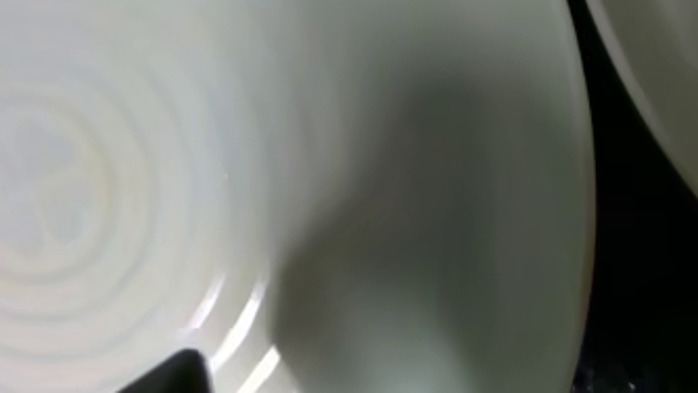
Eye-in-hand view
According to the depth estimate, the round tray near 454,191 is 3.9 in from the camera.
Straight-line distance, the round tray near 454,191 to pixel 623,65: 1.2 in.
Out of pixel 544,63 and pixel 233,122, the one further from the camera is pixel 233,122.
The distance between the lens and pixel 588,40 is 3.9 in.
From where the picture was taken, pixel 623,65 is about 3.3 in away.
